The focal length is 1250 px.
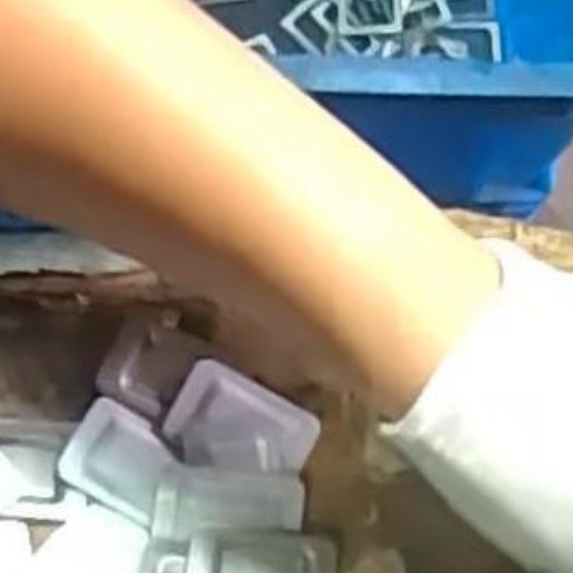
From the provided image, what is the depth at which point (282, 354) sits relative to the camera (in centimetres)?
36.3

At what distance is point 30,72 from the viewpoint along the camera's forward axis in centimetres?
27.7

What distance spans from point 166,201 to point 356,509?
12.1 centimetres

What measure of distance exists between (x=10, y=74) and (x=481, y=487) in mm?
137

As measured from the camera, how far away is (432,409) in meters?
0.261

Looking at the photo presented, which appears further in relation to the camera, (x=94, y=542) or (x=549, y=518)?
(x=94, y=542)

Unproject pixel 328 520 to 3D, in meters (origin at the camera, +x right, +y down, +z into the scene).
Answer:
(0.012, 0.065, 0.353)

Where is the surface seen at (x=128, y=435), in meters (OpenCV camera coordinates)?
(-0.044, 0.041, 0.349)

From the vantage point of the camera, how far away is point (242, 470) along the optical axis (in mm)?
345

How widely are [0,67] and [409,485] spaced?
16.5 centimetres

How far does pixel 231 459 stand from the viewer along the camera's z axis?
34.5 cm

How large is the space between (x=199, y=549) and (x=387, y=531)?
5.3 cm

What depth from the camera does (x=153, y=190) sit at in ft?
0.907

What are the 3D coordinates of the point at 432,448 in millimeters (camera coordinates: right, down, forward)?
(30, 34, 264)

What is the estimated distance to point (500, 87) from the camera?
504 mm

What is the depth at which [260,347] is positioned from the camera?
0.363 metres

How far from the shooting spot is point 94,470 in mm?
347

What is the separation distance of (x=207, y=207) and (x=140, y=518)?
113mm
